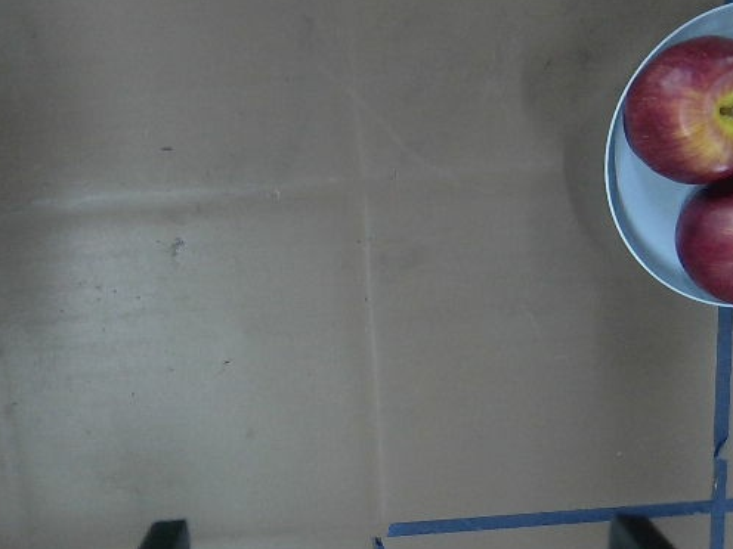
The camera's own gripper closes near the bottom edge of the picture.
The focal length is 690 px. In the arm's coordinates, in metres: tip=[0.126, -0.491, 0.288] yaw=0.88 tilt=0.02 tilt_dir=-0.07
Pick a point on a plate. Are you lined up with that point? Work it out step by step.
Plate: pixel (645, 201)
Going straight down, the gripper lands at: (362, 324)
Gap right in the image ≈ 0.175 m
Gap up in the image ≈ 0.075 m
Image right, in the arm's axes = (cos(yaw), sin(yaw)) = (cos(0.88), sin(0.88)) = (0.637, 0.771)
Image up, in the arm's axes = (-sin(yaw), cos(yaw)) = (-0.771, 0.637)
Move = gap right · image right + gap up · image up = 0.175 · (0.637, 0.771) + 0.075 · (-0.771, 0.637) = (0.054, 0.183) m
New position = tip + move = (0.126, -0.491) + (0.054, 0.183) = (0.180, -0.308) m
Length of the move = √(0.054² + 0.183²) = 0.191 m
Lined up (within 0.02 m)? 0.191 ≥ 0.02, so no
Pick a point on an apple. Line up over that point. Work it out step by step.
Apple: pixel (704, 108)
Going straight down, the gripper lands at: (362, 324)
Gap right in the image ≈ 0.177 m
Gap up in the image ≈ 0.123 m
Image right, in the arm's axes = (cos(yaw), sin(yaw)) = (cos(0.88), sin(0.88)) = (0.637, 0.771)
Image up, in the arm's axes = (-sin(yaw), cos(yaw)) = (-0.771, 0.637)
Move = gap right · image right + gap up · image up = 0.177 · (0.637, 0.771) + 0.123 · (-0.771, 0.637) = (0.018, 0.215) m
New position = tip + move = (0.126, -0.491) + (0.018, 0.215) = (0.144, -0.276) m
Length of the move = √(0.018² + 0.215²) = 0.216 m
Already lined up (within 0.02 m)? 0.216 ≥ 0.02, so no
